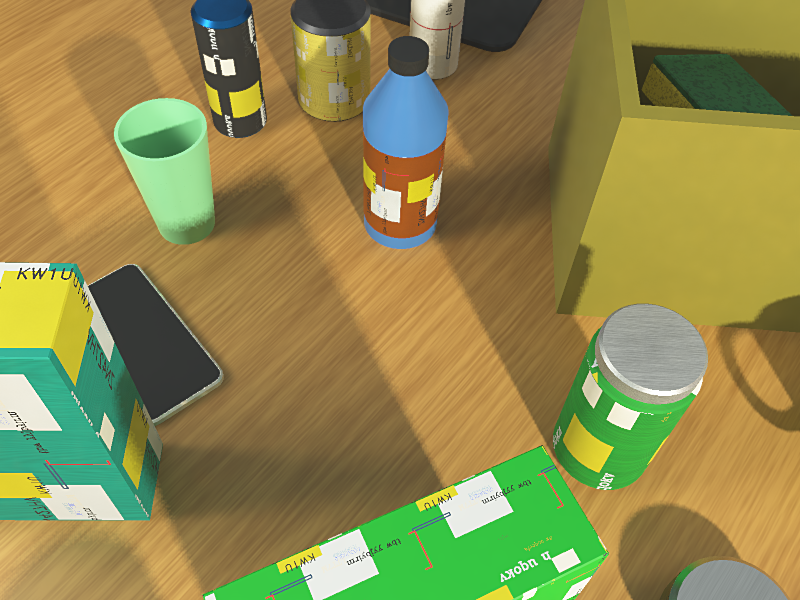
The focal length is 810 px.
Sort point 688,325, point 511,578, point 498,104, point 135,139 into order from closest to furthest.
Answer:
1. point 511,578
2. point 688,325
3. point 135,139
4. point 498,104

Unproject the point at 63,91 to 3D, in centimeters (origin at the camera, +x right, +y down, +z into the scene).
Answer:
(-34.5, -21.4, 83.1)

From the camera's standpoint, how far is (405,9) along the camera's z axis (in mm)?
912

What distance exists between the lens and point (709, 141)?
522 millimetres

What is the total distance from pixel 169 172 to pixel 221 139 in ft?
0.57

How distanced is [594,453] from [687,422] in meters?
0.12

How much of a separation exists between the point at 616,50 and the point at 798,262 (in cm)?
21.9

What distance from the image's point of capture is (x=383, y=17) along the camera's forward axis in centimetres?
91.4

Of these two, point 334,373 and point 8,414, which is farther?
point 334,373

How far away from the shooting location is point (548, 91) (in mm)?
854

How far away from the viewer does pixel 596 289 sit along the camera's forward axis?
0.66 meters

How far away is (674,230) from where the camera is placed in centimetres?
59.4

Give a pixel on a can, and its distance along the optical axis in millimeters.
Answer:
[230, 65], 724 millimeters

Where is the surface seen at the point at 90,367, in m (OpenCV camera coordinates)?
(-0.172, 0.038, 0.451)

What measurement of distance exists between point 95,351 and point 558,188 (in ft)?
1.42

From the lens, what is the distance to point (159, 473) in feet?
1.96

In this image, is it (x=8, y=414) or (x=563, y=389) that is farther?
(x=563, y=389)

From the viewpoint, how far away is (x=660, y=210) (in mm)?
577
